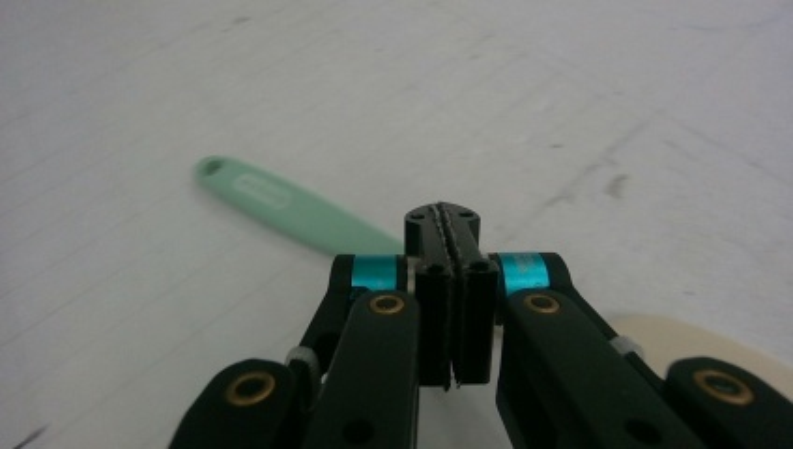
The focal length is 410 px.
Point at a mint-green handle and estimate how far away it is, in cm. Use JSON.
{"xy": [292, 210], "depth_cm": 14.1}
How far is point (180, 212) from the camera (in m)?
0.14
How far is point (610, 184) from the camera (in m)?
0.14
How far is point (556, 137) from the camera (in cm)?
14.7
